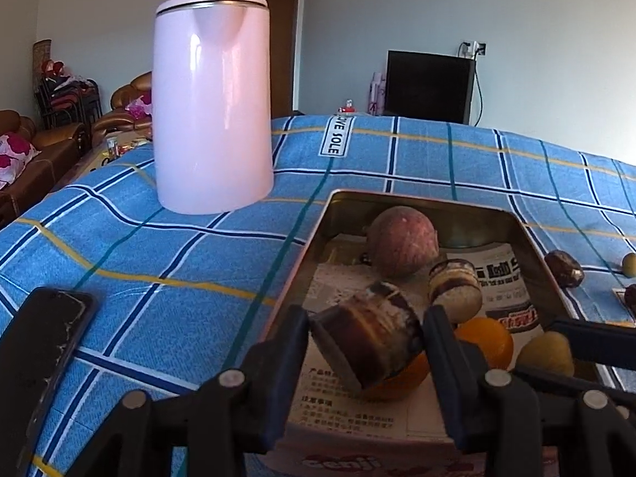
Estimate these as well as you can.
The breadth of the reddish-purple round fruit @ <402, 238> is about 1.9 inches.
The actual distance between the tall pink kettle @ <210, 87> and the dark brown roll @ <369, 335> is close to 10.5 inches.
